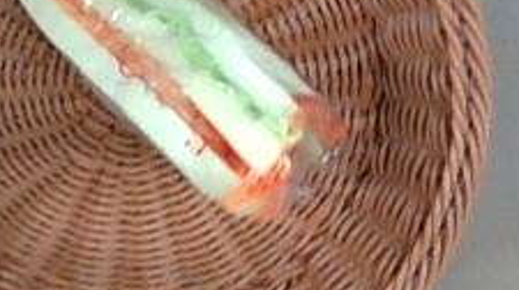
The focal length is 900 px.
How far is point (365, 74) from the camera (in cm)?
39.9
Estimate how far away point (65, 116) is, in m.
0.408
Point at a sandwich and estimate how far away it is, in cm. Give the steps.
Location: (181, 63)
Endpoints: (124, 116), (222, 7)
Size in the image = sqrt((222 - 124)^2 + (116 - 7)^2) = 147 px
True size ≈ 5.3 cm
Distance = focal length * true size / size in the image = 900 * 5.3 / 147 = 32.4 cm
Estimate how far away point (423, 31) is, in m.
0.363
